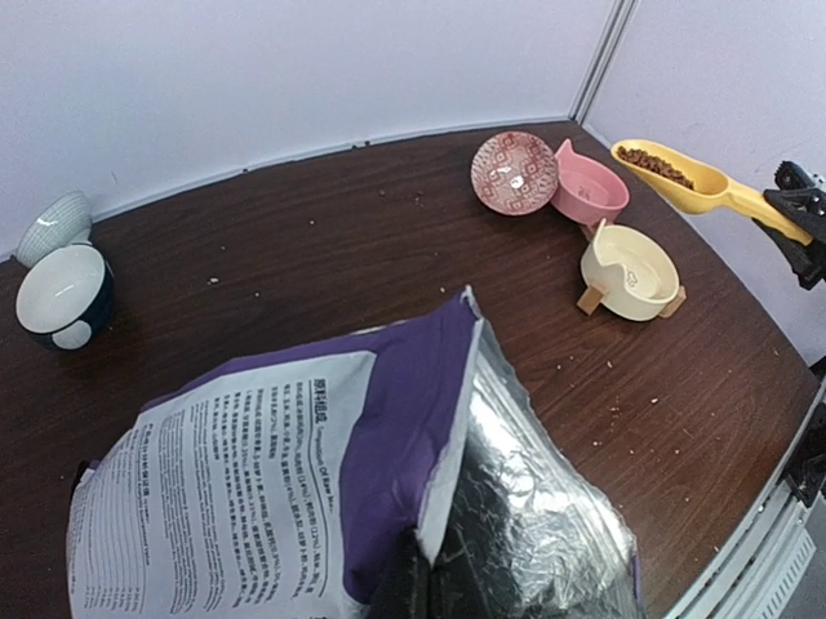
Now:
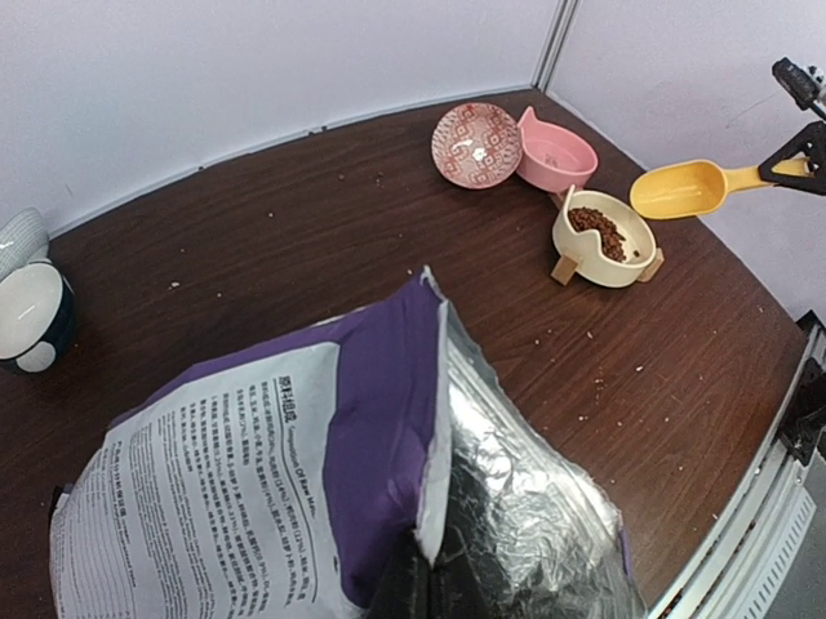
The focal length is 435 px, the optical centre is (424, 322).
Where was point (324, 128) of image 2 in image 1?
[367, 143]
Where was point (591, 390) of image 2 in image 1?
[607, 417]
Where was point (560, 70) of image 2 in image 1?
[597, 105]
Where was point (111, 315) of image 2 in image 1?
[148, 303]
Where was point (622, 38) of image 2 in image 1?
[660, 77]
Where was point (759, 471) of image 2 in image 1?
[762, 509]
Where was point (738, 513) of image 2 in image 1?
[739, 548]
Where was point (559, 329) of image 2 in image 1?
[581, 357]
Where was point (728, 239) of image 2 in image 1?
[749, 281]
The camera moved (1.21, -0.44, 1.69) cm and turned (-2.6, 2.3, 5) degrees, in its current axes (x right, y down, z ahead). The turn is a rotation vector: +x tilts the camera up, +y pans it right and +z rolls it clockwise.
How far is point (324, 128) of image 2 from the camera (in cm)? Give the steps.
In image 1: (367, 143)
Lens distortion: too large to triangulate
Estimated depth ≈ 61.0 cm
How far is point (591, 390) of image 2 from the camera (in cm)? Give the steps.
In image 1: (607, 417)
Lens distortion: too large to triangulate
Estimated depth ≈ 41.2 cm
